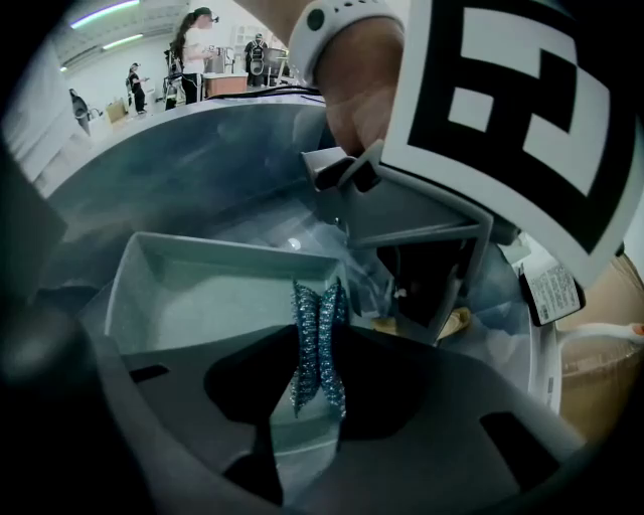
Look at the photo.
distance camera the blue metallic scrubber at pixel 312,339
7.4 cm
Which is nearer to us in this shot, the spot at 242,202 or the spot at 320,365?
the spot at 320,365
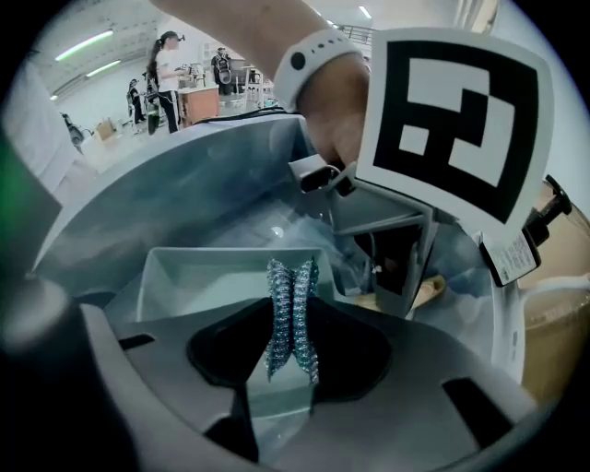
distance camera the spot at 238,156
15.1 cm
